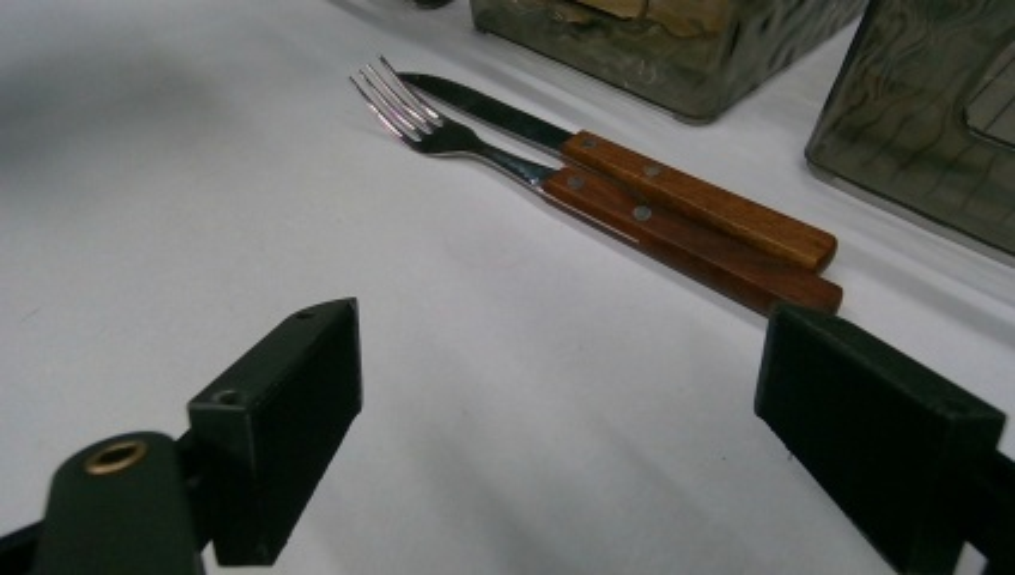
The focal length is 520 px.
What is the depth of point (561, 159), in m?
0.198
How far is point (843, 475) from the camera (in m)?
0.076
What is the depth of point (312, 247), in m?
0.184
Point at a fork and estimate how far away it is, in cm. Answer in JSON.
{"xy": [731, 267], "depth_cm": 15.0}
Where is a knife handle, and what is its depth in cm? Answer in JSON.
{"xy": [800, 245], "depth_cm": 15.0}
